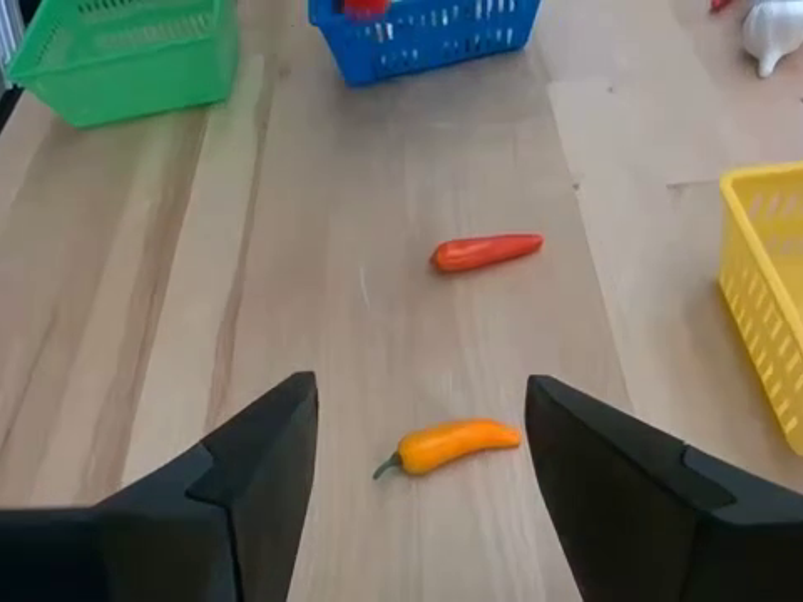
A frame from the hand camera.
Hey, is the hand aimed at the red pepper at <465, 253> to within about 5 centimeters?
Yes.
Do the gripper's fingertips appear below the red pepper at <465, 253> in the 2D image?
Yes.
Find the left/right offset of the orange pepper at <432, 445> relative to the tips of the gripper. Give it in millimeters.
14 millimeters right.
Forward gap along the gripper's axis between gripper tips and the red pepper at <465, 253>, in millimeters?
171 millimeters.
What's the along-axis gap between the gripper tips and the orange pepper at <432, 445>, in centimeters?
9.3 centimeters.
